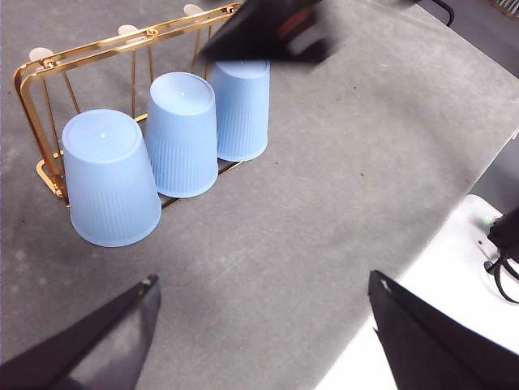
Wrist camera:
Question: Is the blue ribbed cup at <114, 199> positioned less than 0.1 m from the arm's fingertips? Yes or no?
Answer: No

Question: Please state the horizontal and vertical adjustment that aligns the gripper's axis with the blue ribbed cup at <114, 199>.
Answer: 0.124 m to the left, 0.037 m down

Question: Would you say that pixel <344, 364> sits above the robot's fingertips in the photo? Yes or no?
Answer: No

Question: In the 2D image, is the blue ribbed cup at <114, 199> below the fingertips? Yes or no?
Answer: No

